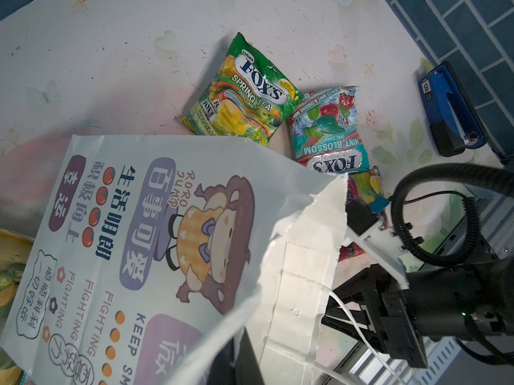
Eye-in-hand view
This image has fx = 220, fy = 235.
> What's your best estimate of how long the dark blue stapler at [457, 129] is? Use centimeters. Digits only.
14
